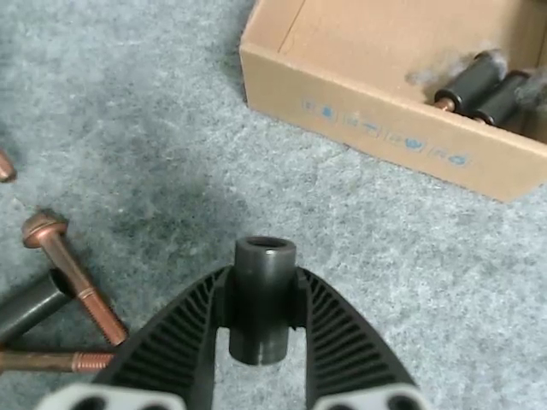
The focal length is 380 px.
[request] Order the spot at pixel column 119, row 213 and the black cylindrical sleeve at pixel column 264, row 312 by distance to the camera: which is closest?
[reply] black cylindrical sleeve at pixel column 264, row 312
[request] camera to the spot at pixel column 272, row 176 distance pls
Answer in mm.
[reply] 207
[request] Where along the depth axis is the spot at pixel column 220, row 62, counting from the camera? Answer in mm.
[reply] 231
[request] How far off is the spot at pixel column 397, row 291 from whoever took this picture? Answer in mm.
[reply] 188
[request] 300 mm — is the spot at pixel column 30, row 371 closer than that to the camera?
[reply] yes
[request] Check: the spot at pixel column 214, row 49 nearer than 400 mm to camera?
[reply] yes
